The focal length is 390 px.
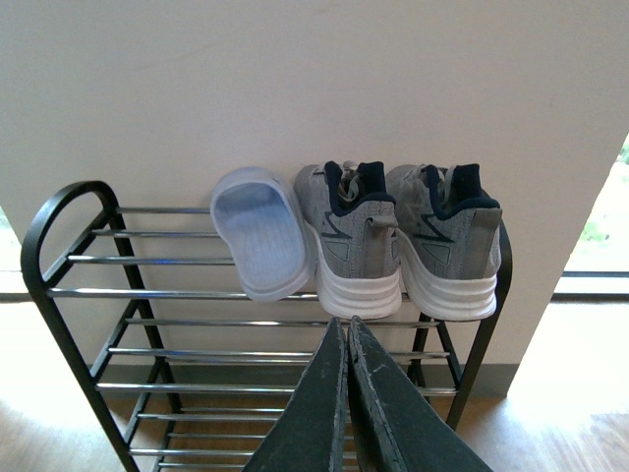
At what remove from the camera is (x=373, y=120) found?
509 millimetres

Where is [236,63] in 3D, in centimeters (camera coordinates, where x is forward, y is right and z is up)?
(47.0, -9.5, 21.4)

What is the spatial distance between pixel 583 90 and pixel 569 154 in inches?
3.38

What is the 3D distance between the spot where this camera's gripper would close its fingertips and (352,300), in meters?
0.244

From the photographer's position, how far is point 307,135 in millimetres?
519

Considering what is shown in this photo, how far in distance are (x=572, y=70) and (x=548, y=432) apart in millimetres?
756

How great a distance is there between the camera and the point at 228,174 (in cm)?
50.5

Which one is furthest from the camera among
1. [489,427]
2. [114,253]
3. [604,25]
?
[489,427]

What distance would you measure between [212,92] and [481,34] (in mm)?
330

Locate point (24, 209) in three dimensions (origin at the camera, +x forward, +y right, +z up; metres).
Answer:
(0.569, -0.427, 0.045)

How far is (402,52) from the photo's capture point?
46.5 cm

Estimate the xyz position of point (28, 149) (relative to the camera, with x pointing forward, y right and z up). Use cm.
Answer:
(52.2, -38.7, 12.2)

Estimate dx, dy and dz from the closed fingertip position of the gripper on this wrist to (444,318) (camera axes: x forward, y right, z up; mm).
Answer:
(246, 107, -46)

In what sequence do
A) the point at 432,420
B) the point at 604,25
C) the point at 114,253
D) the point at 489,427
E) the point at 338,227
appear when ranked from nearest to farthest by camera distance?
1. the point at 432,420
2. the point at 338,227
3. the point at 604,25
4. the point at 114,253
5. the point at 489,427

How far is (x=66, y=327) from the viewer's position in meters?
0.443

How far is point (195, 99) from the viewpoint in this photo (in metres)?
0.493

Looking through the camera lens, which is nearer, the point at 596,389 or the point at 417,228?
the point at 417,228

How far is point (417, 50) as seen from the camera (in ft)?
1.524

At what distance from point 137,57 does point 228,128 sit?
132 millimetres

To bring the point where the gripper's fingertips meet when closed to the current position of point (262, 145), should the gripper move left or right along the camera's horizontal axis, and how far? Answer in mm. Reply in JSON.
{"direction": "left", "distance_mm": 78}

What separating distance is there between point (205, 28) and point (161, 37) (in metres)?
0.054

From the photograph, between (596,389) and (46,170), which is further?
(596,389)

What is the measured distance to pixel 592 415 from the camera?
0.893 metres

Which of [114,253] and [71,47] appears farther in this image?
[114,253]

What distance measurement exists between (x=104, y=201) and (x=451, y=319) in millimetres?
449

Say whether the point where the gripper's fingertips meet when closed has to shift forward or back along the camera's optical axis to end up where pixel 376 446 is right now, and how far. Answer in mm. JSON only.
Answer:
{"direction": "back", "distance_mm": 31}

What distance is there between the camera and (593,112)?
1.671ft
